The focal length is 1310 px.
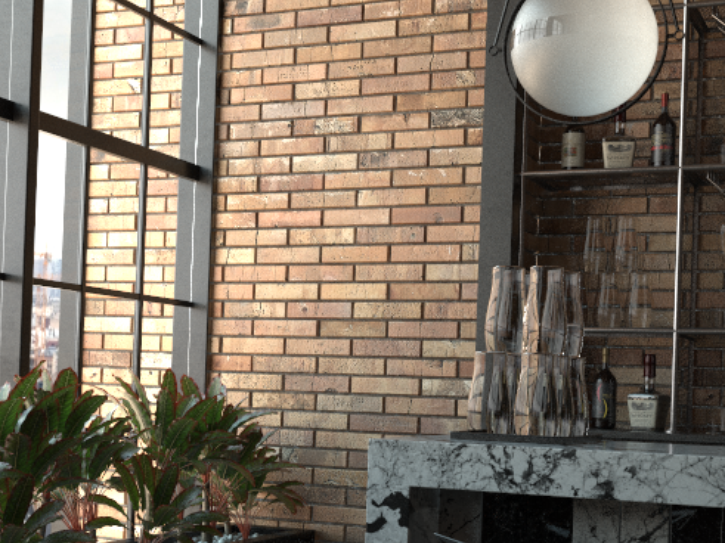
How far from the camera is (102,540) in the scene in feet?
15.4

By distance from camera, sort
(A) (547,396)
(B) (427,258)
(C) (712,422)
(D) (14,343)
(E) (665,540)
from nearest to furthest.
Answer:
1. (E) (665,540)
2. (A) (547,396)
3. (D) (14,343)
4. (C) (712,422)
5. (B) (427,258)

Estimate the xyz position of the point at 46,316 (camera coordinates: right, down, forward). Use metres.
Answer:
(-1.07, 0.15, 4.40)

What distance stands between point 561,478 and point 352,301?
241cm

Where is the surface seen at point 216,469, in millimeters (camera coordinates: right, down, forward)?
(-527, 716, 4670)

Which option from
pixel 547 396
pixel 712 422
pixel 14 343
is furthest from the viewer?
pixel 712 422

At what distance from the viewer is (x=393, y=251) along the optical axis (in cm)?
503

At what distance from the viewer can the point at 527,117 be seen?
4.93 meters

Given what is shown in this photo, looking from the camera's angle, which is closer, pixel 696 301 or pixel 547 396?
pixel 547 396

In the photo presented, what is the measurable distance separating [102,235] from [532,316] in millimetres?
2098

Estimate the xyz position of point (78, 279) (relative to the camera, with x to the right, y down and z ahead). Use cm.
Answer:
(-100, 3, 458)

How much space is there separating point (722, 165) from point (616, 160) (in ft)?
1.31

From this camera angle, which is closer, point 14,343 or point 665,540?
point 665,540

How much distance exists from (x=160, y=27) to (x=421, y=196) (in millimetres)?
1212

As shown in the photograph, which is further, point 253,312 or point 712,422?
point 253,312

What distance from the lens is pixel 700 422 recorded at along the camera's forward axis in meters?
4.93

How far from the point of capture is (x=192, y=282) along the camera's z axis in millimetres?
5318

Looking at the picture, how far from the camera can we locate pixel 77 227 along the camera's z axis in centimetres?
458

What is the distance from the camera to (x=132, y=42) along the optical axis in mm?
4930

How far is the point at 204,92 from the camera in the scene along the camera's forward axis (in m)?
5.38

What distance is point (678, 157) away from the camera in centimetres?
509

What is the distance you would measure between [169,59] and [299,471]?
5.56 feet

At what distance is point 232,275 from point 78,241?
2.79ft
